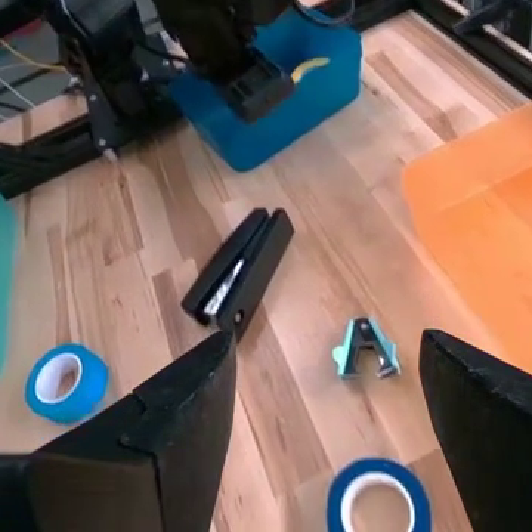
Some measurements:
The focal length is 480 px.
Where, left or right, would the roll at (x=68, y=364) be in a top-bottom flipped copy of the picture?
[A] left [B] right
A
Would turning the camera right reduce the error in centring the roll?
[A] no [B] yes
A
